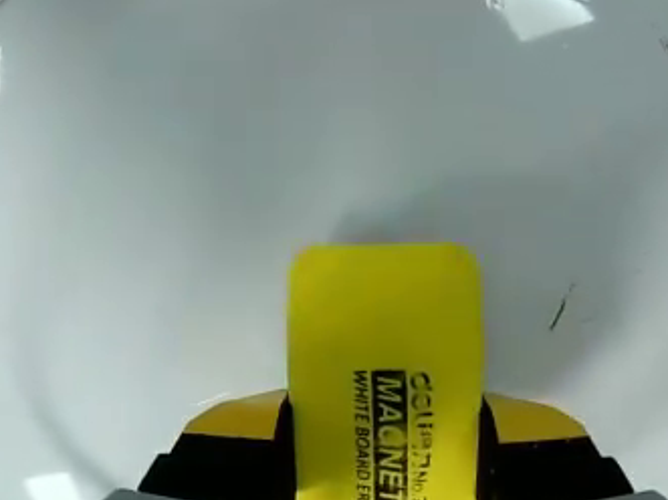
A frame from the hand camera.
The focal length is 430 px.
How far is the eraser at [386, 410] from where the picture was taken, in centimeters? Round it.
9 centimeters

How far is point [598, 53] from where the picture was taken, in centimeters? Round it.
13 centimeters

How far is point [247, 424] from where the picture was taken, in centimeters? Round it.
9 centimeters

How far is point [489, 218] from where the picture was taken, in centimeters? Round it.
13 centimeters

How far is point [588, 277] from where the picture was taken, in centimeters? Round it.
13 centimeters

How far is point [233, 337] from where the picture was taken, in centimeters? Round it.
14 centimeters

